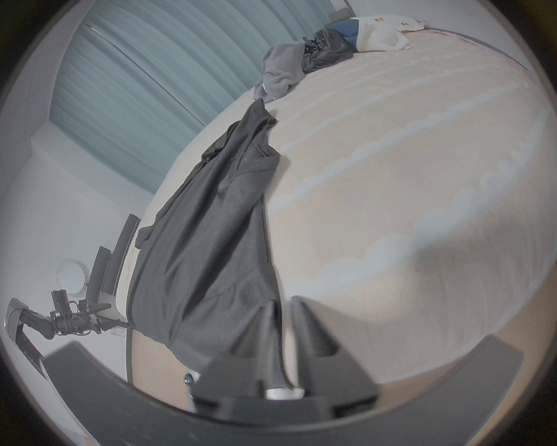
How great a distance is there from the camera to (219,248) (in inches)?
6.36

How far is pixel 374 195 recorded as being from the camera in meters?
0.083

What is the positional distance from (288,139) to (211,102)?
5.253 feet

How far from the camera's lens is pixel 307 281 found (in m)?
0.084

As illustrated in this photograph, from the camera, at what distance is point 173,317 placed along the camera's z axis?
0.162 m

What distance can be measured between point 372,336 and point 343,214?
0.071 m

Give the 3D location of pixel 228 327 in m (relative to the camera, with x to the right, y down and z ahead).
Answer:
(-0.045, 0.095, 0.116)

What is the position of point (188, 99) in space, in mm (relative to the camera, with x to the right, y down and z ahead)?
(-883, -1212, 1077)

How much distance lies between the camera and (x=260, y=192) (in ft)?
0.462

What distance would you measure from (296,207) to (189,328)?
0.182 m

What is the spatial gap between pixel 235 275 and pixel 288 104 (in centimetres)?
30.6

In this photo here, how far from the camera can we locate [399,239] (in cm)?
6.5

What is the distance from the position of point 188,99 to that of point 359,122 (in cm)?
175.8

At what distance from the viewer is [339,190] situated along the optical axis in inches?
3.92

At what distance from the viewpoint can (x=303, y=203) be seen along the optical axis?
11.3 centimetres

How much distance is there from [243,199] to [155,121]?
2.000 meters

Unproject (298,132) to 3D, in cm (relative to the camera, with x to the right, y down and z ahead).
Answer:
(2.6, -11.1, 16.7)

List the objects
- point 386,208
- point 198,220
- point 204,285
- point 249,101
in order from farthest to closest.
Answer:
point 249,101 > point 198,220 > point 204,285 > point 386,208

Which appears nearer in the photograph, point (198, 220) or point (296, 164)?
point (296, 164)

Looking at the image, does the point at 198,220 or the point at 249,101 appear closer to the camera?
the point at 198,220

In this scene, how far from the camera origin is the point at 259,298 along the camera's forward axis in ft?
0.378

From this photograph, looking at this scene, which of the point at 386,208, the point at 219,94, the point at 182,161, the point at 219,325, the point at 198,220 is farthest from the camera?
the point at 219,94
